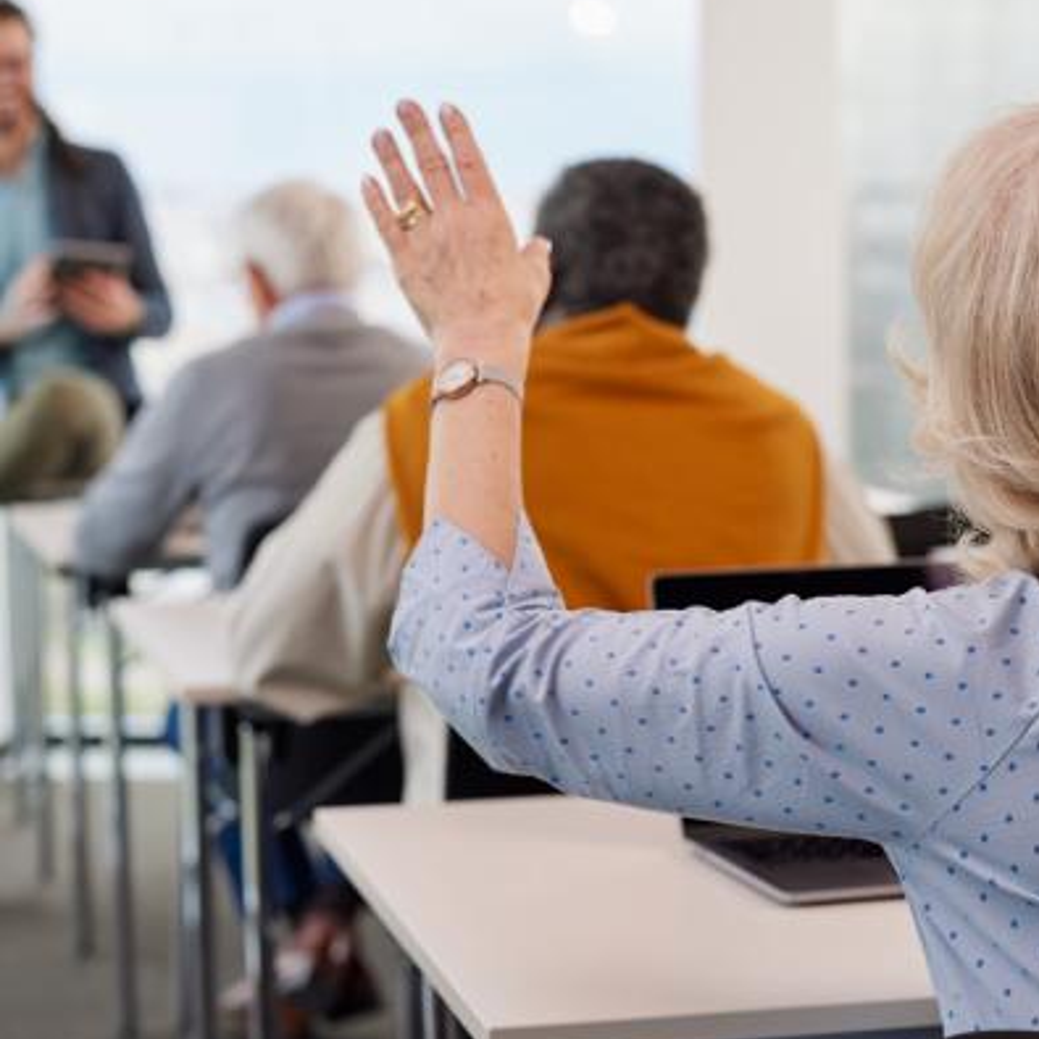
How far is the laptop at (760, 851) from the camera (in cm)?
207.0
